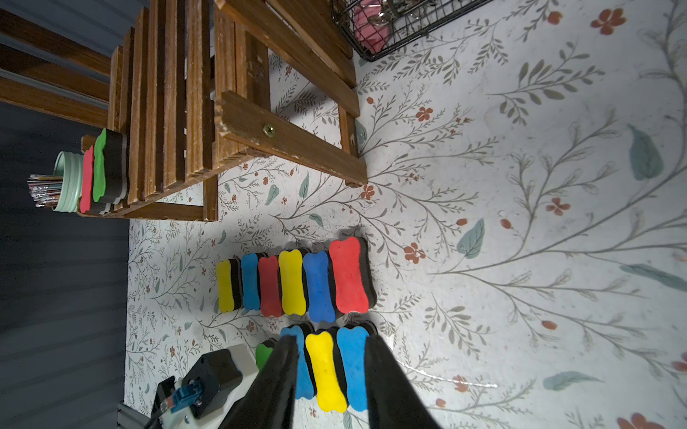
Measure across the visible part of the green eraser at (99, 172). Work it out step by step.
True span ≈ 7.2 cm
Endpoints: (98, 201), (101, 132)
Apparent span = √((101 - 98)² + (201 - 132)²) = 69 px
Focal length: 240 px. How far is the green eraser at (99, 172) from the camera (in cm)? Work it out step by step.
Depth = focal length × true span / apparent span = 240 × 7.2 / 69 = 25.0 cm
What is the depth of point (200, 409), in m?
0.186
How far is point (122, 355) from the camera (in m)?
0.622
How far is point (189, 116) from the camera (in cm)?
19.1
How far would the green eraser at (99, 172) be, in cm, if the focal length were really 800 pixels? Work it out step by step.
Depth = focal length × true span / apparent span = 800 × 7.2 / 69 = 83.5 cm
